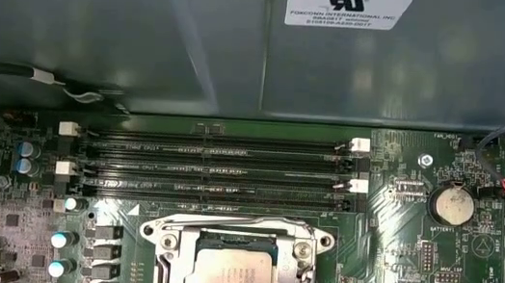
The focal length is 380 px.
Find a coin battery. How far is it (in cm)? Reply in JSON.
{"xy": [451, 205], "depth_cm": 19.8}
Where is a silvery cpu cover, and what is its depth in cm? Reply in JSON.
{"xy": [167, 280], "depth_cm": 19.7}
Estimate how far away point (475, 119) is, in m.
0.188
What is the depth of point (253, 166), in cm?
20.4
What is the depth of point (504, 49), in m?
0.114
